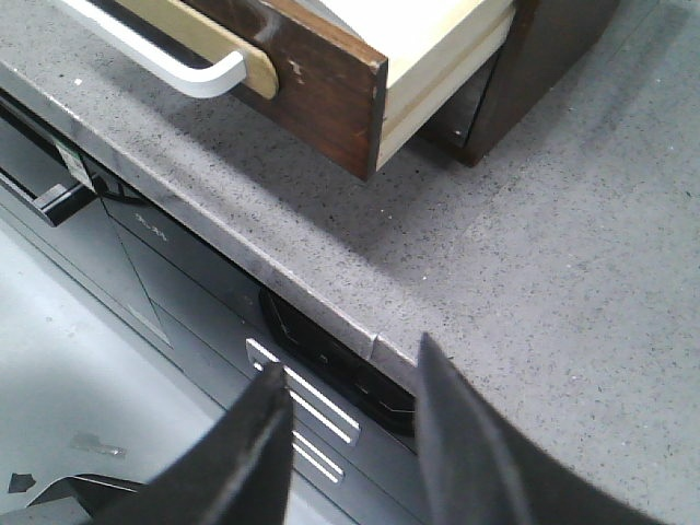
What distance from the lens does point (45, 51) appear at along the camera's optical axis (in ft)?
1.560

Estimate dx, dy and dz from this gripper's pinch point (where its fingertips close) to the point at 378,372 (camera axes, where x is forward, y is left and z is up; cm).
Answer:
(32.0, -2.3, -6.7)

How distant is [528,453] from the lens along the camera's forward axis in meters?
0.076

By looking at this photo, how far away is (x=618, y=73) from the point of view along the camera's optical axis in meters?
0.524

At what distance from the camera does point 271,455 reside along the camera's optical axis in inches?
3.82

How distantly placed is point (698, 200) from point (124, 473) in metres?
1.094

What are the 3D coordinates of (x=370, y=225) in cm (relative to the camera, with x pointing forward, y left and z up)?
(40.3, -1.8, 1.8)

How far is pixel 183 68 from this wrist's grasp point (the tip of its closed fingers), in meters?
0.212

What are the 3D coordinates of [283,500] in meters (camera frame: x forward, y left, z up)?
(0.108, 0.013, -0.050)

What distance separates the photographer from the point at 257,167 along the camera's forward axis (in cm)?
42.5

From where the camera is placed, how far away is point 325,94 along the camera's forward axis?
0.845 feet

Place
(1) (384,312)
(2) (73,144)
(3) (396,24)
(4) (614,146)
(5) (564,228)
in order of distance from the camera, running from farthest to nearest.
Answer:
1. (2) (73,144)
2. (4) (614,146)
3. (5) (564,228)
4. (1) (384,312)
5. (3) (396,24)

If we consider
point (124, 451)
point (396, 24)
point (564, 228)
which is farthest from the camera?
point (124, 451)

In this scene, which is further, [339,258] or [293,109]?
[339,258]

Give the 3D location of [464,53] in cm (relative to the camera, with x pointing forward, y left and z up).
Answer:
(29.6, -6.4, 10.8)

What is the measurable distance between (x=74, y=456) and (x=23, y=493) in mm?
107

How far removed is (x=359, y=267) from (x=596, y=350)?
16.9 cm

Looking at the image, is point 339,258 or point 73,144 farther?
point 73,144

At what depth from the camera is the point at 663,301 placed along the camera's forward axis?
389mm

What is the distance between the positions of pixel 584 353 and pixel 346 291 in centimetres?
16.4

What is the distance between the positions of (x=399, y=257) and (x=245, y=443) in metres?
0.314

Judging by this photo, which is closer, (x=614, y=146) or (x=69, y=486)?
(x=614, y=146)

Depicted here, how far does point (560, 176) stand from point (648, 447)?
21.5 centimetres

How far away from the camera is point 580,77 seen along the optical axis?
0.517 metres

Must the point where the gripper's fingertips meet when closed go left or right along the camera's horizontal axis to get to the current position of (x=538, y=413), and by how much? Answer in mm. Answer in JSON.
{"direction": "right", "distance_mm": 116}

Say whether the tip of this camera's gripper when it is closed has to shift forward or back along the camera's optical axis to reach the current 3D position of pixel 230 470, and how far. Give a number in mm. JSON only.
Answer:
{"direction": "back", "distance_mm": 43}

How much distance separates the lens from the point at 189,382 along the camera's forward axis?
1206 millimetres
